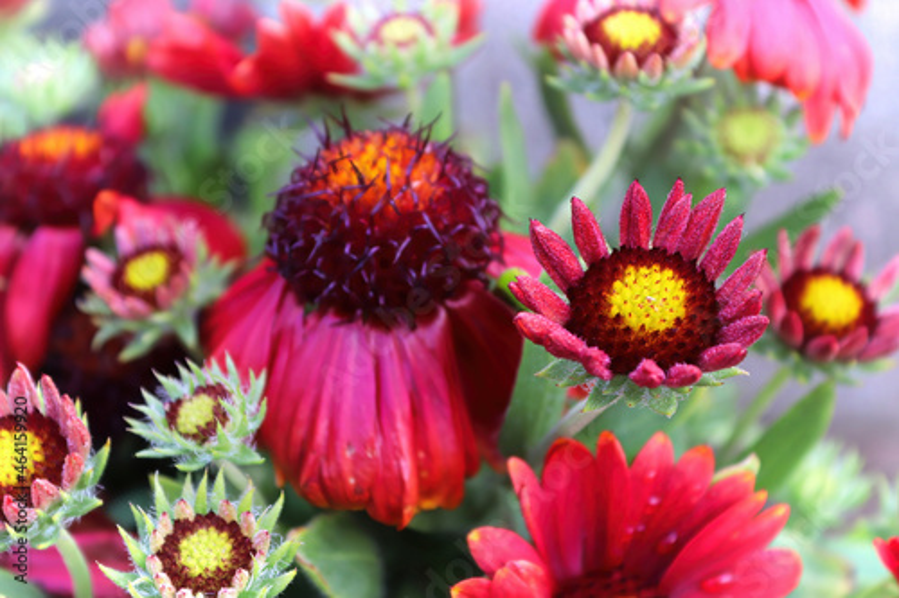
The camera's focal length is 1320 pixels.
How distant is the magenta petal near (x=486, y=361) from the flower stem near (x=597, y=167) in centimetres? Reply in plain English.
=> Roughly 3.9 cm.
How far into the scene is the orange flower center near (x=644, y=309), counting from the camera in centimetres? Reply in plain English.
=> The camera is 14.7 cm from the orange flower center near (x=644, y=309).
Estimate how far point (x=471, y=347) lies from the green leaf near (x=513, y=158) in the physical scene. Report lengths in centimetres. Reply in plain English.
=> Somewhere around 5.4 cm.
